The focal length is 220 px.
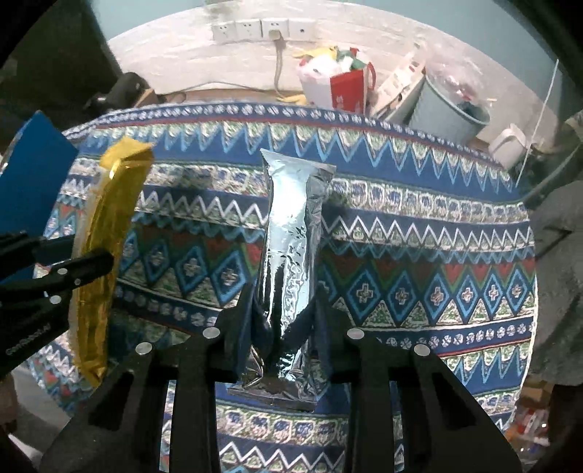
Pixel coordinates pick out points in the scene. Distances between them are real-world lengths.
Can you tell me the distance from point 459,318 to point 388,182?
0.145 metres

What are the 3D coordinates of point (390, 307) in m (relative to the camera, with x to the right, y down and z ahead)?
(0.088, 0.059, 0.163)

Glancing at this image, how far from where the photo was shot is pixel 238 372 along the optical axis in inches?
2.68

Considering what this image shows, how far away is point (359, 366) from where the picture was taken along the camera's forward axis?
0.204 ft

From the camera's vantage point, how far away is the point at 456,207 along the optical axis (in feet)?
0.585

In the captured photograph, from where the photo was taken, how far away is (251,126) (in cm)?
20.6

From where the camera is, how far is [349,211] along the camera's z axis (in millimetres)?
189

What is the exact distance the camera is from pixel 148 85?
0.707m

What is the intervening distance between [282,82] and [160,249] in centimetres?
77.3

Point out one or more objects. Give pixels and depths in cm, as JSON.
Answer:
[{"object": "silver snack pouch", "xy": [292, 255], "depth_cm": 10.7}]

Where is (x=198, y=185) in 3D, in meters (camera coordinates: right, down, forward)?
(-0.080, -0.048, 0.201)

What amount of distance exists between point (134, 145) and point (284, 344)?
0.160m

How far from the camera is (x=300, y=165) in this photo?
12.5cm

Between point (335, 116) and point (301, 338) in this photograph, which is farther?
point (335, 116)

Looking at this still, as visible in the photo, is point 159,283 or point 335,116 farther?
point 335,116

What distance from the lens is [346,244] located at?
0.182 metres

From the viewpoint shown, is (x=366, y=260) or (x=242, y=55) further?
(x=242, y=55)

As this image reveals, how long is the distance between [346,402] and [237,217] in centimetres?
18.2
